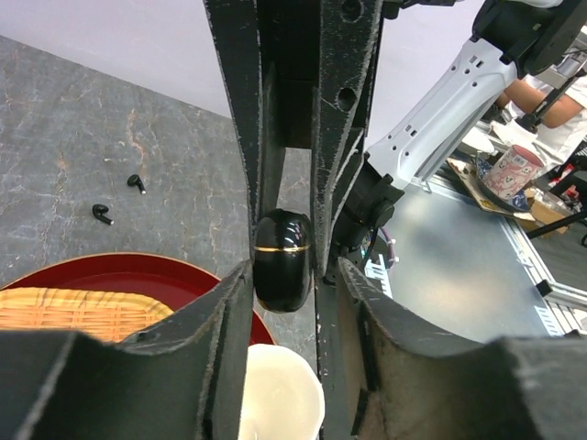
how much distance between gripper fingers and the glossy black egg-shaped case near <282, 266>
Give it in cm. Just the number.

1

